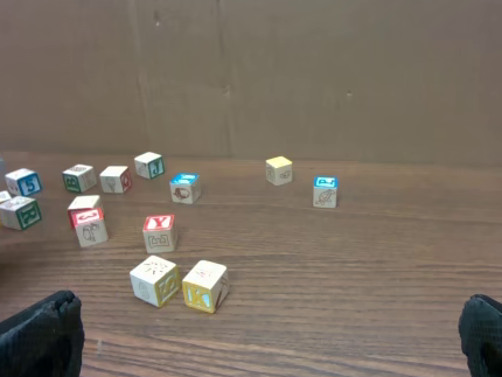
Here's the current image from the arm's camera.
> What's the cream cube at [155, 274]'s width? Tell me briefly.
About 46 mm across.
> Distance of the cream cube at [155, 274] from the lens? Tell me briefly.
The cream cube at [155, 274] sits about 336 mm away.
